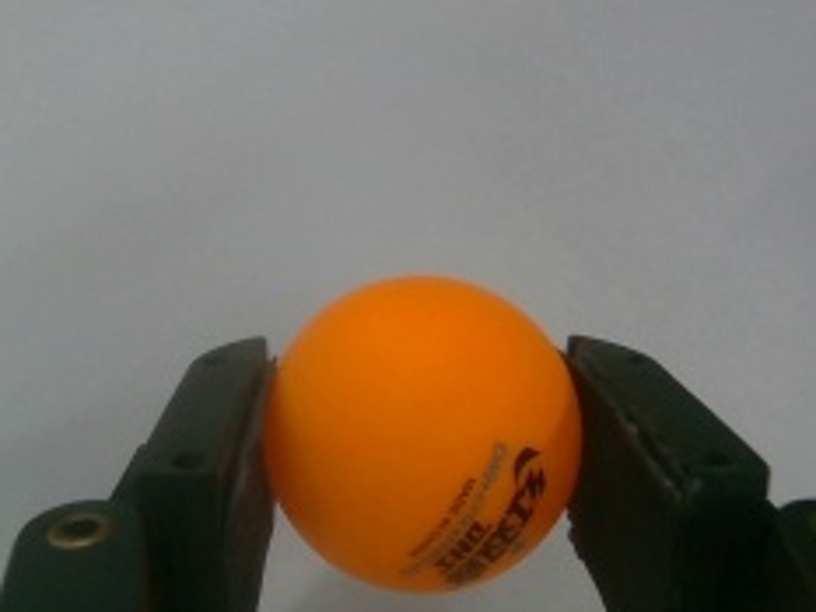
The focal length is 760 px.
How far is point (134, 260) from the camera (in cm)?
18.9
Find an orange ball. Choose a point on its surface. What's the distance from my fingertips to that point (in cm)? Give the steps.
Where the fingertips would meet: pixel (408, 403), depth: about 11.4 cm
Orange ball: pixel (422, 410), depth: about 6.9 cm
Forward = object depth - fingertip depth = 6.9 - 11.4 = -4.5 cm
Right of the fingertips: about -0.3 cm
Down from the fingertips: about -0.2 cm
Straight-line distance = sqrt(forward^2 + right^2 + down^2) = sqrt((-4.5)^2 + (-0.3)^2 + (-0.2)^2) = 4.5 cm
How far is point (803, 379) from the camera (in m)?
0.198
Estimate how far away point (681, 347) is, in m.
0.199
